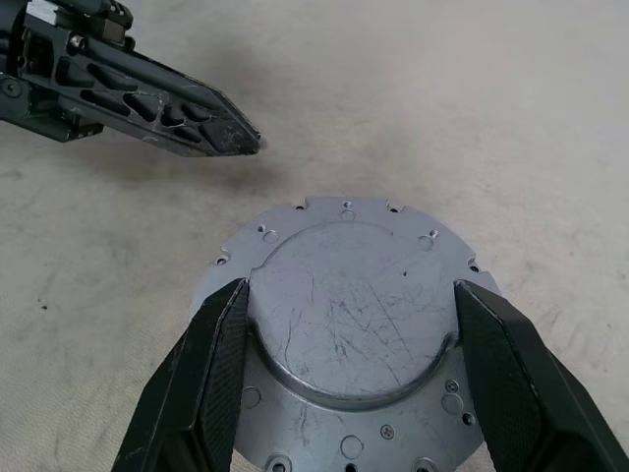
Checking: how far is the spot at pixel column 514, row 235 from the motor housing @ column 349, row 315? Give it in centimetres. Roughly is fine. approx. 10 centimetres
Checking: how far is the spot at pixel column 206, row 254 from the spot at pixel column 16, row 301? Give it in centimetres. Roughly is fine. approx. 7 centimetres
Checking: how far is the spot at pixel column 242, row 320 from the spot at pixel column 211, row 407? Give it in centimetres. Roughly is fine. approx. 3 centimetres
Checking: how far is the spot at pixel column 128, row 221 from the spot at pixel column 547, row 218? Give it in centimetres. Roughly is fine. approx. 18 centimetres
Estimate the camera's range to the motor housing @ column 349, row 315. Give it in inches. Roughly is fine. approx. 4 inches
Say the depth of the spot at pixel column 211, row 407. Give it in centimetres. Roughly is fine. approx. 7 centimetres
